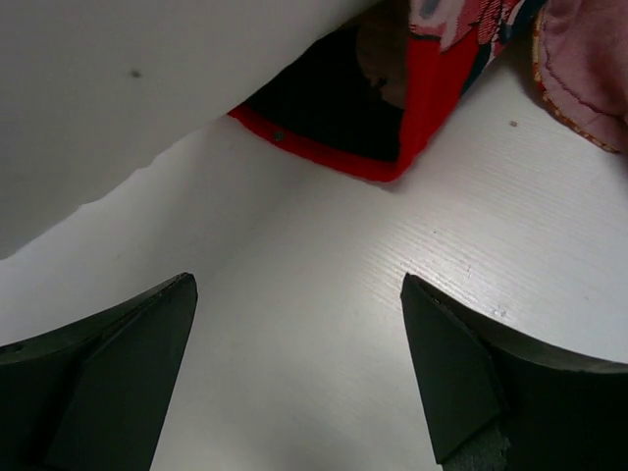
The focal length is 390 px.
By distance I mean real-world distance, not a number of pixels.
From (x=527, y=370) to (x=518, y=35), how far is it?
362mm

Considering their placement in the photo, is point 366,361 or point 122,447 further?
point 366,361

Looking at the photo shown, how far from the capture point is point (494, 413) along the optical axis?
0.075 metres

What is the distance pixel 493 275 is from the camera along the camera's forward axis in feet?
0.937

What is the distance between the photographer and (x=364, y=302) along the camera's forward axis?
30.0 cm

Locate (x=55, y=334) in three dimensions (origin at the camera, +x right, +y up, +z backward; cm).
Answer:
(-5.9, -2.1, -8.7)

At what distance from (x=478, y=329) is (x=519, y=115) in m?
0.285

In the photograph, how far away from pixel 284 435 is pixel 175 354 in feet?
0.637

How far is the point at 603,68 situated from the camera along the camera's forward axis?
0.290 metres

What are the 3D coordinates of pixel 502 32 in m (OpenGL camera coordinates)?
(0.136, 0.150, -0.273)

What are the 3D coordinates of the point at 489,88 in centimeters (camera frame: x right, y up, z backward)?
(14.9, 13.0, -32.4)

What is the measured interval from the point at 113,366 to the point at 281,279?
232 millimetres

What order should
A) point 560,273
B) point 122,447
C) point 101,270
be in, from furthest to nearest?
1. point 101,270
2. point 560,273
3. point 122,447

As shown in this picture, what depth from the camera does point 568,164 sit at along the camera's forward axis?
0.295 metres

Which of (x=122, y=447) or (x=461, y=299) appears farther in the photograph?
(x=461, y=299)

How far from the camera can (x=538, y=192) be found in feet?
0.964

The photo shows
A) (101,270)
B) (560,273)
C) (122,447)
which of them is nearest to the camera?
(122,447)

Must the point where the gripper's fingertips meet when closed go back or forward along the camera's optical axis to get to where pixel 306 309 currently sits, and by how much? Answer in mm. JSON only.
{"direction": "forward", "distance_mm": 159}

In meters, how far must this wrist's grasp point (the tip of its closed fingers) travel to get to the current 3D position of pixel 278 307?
0.170

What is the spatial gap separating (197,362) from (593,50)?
400 mm

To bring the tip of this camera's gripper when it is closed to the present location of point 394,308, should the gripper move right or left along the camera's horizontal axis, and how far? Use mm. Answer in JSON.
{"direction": "right", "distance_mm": 68}

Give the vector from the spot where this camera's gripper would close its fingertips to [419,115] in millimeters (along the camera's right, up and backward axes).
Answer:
(75, 99, -102)

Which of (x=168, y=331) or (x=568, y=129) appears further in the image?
(x=568, y=129)

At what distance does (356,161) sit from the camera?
325 mm

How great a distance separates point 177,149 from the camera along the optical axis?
0.378m

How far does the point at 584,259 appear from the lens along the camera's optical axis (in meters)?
0.275
